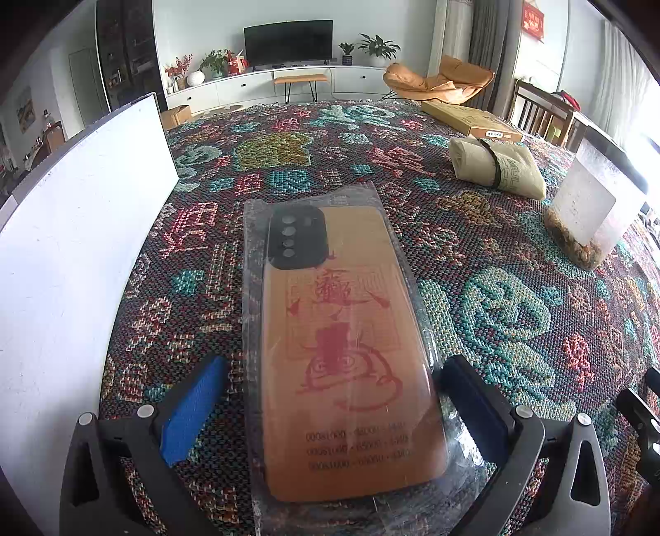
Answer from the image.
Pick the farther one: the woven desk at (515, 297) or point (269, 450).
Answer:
the woven desk at (515, 297)
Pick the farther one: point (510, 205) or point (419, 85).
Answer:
point (419, 85)
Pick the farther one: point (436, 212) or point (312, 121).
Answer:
point (312, 121)
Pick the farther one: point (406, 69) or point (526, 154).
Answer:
point (406, 69)
